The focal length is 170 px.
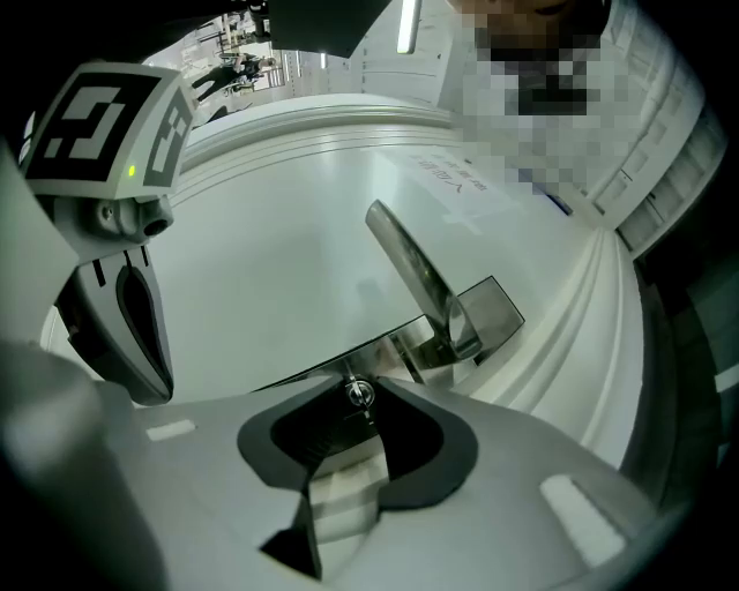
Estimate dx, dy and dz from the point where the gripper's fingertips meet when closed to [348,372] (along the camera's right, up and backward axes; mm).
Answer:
(-9, -13, -25)

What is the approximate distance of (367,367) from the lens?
0.429ft

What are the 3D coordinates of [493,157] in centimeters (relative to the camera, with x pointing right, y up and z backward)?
(47.6, 50.4, -47.4)

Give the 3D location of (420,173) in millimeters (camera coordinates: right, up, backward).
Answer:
(111, 244, -314)

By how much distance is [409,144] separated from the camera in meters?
0.41

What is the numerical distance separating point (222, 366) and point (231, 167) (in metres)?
0.49

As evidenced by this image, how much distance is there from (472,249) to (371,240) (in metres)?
0.14

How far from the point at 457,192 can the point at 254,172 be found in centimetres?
43.4

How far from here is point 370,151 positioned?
0.36m

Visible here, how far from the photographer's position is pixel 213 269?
0.18 meters

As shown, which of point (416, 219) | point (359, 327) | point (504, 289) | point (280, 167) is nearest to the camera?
point (359, 327)

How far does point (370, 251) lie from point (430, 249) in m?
0.08

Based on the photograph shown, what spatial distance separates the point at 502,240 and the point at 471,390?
0.24 metres

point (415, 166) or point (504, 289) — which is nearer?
point (504, 289)

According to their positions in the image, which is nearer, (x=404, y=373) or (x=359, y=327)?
(x=404, y=373)

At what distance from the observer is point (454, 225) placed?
0.24 m

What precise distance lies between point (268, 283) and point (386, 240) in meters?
0.13

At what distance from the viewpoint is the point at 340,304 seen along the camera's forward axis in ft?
0.55

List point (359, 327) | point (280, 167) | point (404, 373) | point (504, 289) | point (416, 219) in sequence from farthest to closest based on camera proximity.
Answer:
point (280, 167), point (416, 219), point (504, 289), point (359, 327), point (404, 373)

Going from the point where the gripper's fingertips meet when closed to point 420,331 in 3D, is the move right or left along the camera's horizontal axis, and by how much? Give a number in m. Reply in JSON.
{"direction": "right", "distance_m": 0.054}

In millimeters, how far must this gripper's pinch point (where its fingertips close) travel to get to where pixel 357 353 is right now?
33

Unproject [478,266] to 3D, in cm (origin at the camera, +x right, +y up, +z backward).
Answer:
(14.4, 3.2, -20.2)

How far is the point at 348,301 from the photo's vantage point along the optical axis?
16.9cm

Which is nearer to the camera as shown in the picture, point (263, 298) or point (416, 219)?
point (263, 298)

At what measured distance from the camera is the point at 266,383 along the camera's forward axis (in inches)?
5.00

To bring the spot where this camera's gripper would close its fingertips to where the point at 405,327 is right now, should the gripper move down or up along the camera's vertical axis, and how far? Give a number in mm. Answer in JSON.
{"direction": "up", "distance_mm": 20}

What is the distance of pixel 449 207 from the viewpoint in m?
0.26
